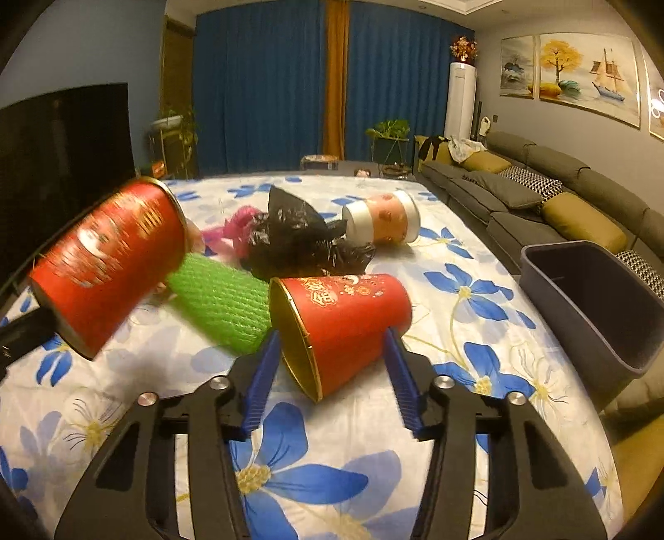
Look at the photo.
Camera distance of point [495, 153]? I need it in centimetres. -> 201.5 cm.
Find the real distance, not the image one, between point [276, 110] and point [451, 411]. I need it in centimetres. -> Just about 326.8 cm.
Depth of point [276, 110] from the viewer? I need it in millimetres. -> Close to 2586 mm.
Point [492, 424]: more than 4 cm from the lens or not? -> Yes
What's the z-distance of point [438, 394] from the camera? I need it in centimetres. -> The camera is 7.1 cm from point [438, 394].
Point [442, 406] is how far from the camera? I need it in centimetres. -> 6.7 cm from the camera.
